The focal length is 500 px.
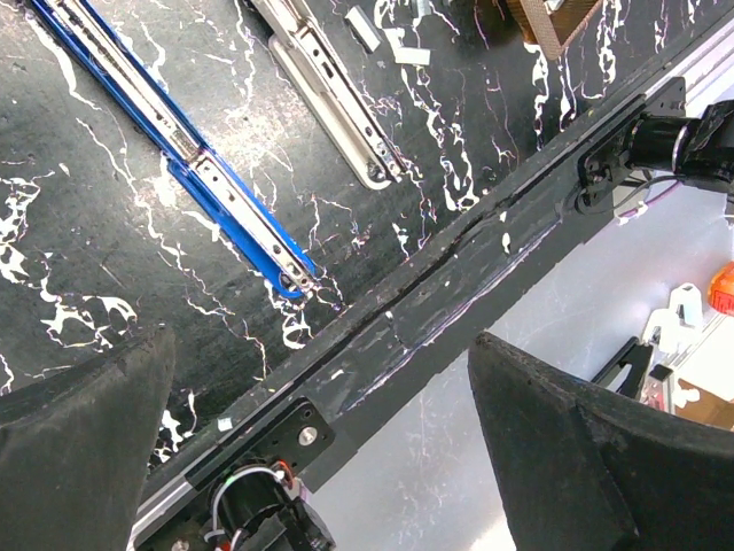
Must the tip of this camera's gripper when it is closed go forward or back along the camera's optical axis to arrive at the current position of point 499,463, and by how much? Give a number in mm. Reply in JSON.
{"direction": "back", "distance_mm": 22}

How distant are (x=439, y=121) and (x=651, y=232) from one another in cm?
46.0

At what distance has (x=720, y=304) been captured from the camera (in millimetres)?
927

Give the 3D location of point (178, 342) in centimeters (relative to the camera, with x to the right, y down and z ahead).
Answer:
(-14.7, 5.2, 37.4)

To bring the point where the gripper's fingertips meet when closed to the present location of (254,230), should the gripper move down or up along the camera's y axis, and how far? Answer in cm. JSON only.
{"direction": "up", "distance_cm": 5.2}

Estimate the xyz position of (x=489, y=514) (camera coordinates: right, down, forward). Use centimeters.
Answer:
(18.1, 35.8, 75.1)

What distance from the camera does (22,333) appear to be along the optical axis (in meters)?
0.31

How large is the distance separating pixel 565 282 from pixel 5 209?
0.61 meters

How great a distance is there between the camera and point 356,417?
0.52 metres

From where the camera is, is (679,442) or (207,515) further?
(207,515)

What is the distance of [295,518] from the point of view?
363mm

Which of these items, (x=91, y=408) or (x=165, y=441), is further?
(x=165, y=441)

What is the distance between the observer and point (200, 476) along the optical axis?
43.1cm

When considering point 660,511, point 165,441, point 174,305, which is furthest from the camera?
point 165,441

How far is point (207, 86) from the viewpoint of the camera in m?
0.33

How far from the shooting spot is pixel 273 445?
46.5 centimetres

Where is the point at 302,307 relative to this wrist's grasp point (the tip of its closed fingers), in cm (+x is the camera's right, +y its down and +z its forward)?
(-4.3, 0.9, 28.4)

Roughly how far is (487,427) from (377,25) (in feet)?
1.14

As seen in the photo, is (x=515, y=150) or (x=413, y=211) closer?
(x=413, y=211)

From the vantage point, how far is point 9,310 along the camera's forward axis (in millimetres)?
299

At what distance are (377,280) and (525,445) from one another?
367mm

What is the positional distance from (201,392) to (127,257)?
0.13 m

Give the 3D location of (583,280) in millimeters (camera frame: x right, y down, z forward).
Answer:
(287, 7, 685)

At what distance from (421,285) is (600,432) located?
0.43 m

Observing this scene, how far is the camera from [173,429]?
0.40 meters

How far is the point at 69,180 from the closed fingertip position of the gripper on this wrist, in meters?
0.24

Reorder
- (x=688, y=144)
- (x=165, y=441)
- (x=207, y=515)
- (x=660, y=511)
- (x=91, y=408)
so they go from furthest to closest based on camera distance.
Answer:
(x=688, y=144) → (x=207, y=515) → (x=165, y=441) → (x=91, y=408) → (x=660, y=511)
